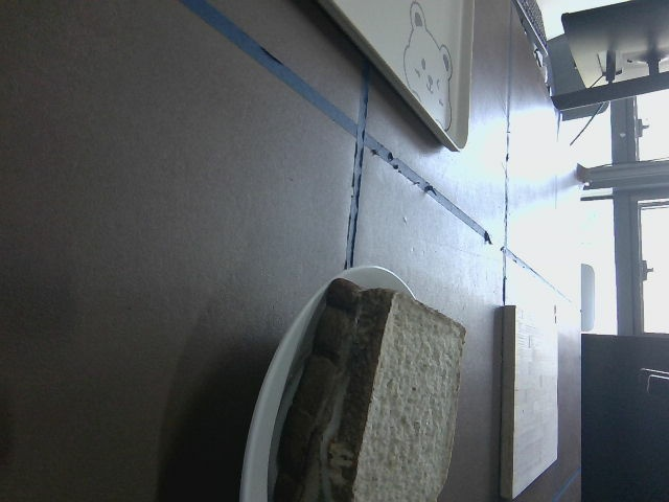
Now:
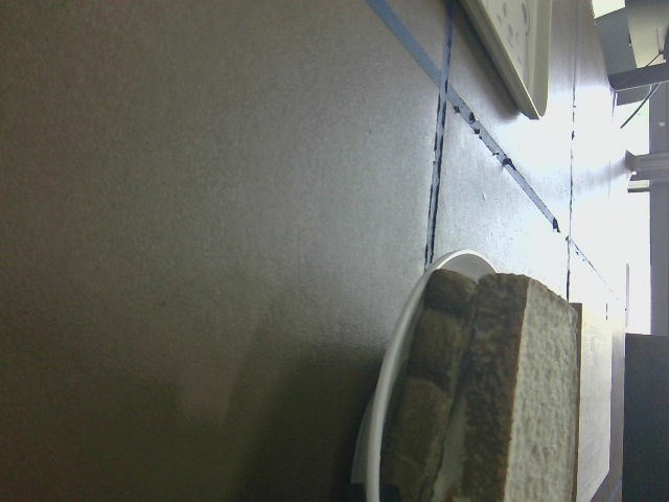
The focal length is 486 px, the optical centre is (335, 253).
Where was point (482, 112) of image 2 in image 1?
[401, 150]
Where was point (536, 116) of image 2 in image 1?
[456, 149]
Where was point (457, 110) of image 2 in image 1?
[375, 152]
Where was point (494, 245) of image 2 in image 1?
[417, 258]
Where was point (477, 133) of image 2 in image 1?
[396, 168]
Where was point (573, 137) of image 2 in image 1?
[507, 159]
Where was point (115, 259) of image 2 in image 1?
[97, 281]
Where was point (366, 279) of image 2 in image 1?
[289, 290]
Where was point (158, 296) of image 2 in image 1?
[126, 304]
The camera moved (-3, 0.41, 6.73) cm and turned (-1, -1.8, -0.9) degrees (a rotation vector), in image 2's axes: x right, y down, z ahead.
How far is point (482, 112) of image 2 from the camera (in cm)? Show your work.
In image 1: (401, 150)
Lens distortion: small
Corrected for the turn = (401, 150) rotated by (1, 1.8, 0.9) degrees = (419, 142)
Disparity in x = 419 - 482 = -63 px
Pixels from centre = 419 - 335 = 84 px
Depth = (focal length · move right - pixels from centre · move ahead) / disparity = (486 · (-3) - 84 · 6.73) / (-63) = (-1458 - 565.32) / (-63) = -2023.32 / (-63) = 32.1 cm
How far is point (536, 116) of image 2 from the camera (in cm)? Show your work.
In image 1: (456, 149)
Lens distortion: small
Corrected for the turn = (456, 149) rotated by (1, 1.8, 0.9) degrees = (475, 141)
Disparity in x = 475 - 536 = -61 px
Pixels from centre = 475 - 335 = 140 px
Depth = (focal length · move right - pixels from centre · move ahead) / disparity = (486 · (-3) - 140 · 6.73) / (-61) = (-1458 - 942.2) / (-61) = -2400.2 / (-61) = 39.3 cm
